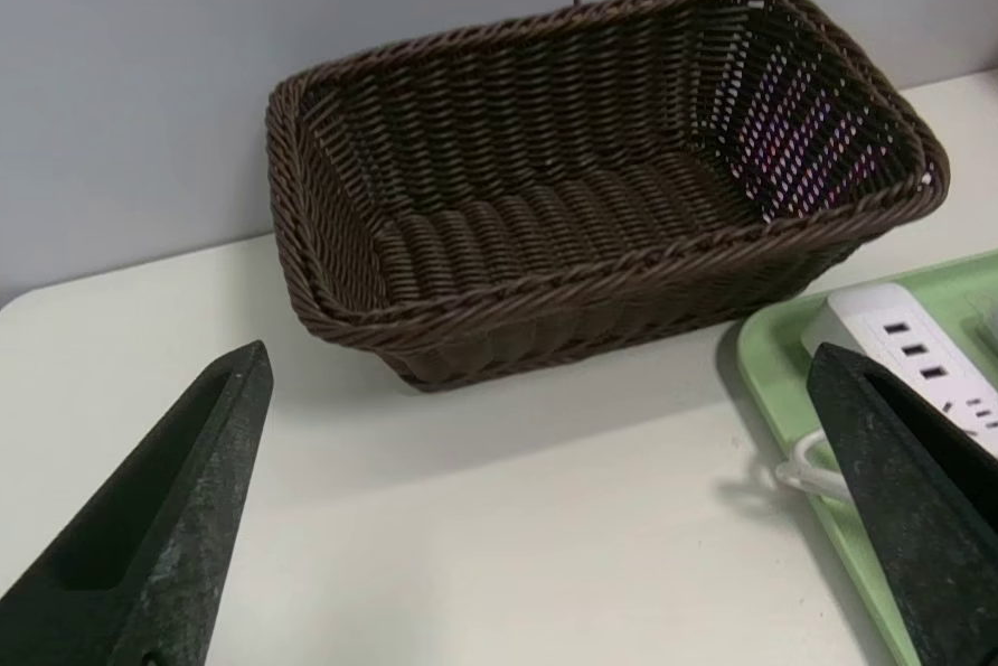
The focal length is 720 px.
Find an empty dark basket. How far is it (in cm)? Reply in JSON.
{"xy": [594, 187], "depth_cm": 45.7}
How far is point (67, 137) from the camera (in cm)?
39.9
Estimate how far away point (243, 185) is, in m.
0.447
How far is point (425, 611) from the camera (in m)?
0.324
